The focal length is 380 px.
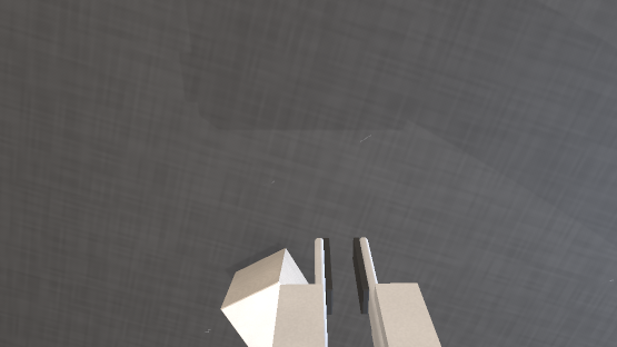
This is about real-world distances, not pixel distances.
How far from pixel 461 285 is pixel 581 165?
0.140 meters

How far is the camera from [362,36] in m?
0.277

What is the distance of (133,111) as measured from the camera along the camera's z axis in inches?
11.89

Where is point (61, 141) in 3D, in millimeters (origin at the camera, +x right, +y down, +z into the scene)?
(-201, -26, 312)

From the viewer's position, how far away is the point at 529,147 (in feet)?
0.973

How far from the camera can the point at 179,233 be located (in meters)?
0.333

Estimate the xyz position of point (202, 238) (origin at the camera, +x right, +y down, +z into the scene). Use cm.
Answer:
(-9.2, 5.7, 33.4)

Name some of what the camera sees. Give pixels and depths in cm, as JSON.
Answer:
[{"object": "block", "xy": [259, 298], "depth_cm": 28.9}]

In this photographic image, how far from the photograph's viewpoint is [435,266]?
33.2 centimetres

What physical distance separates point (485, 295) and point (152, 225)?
0.302 m

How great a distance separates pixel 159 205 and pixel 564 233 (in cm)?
34.5

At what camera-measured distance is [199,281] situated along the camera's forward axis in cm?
34.8

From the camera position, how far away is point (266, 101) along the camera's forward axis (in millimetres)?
295

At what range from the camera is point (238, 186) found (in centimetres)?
31.8

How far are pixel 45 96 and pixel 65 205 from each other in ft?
0.303
